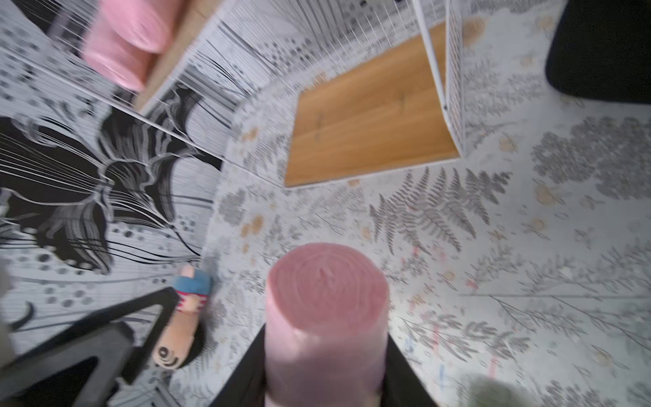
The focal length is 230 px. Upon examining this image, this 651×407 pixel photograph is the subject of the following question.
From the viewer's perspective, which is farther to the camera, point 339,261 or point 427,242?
point 427,242

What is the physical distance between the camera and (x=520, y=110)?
23.9 cm

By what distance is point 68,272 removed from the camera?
17.88 inches

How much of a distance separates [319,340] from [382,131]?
306 mm

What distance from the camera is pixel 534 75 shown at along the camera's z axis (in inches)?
9.41

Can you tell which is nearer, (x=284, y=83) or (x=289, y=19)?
(x=289, y=19)

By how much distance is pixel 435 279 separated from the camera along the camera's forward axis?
247mm

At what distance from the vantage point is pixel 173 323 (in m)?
0.439

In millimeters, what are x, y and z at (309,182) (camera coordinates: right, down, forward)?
(-22, -34, 396)

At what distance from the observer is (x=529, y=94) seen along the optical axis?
9.36 inches

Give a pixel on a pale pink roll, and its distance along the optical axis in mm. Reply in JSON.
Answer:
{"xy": [326, 310], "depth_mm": 69}

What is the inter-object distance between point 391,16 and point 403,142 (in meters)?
0.247

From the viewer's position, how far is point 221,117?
0.719 m

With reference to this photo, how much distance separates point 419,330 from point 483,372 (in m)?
0.059

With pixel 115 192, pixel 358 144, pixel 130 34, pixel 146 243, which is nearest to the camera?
pixel 130 34

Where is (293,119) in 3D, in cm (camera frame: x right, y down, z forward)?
(-6.3, -16.8, 48.9)

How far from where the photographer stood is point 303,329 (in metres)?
0.064

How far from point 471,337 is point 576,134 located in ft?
0.656
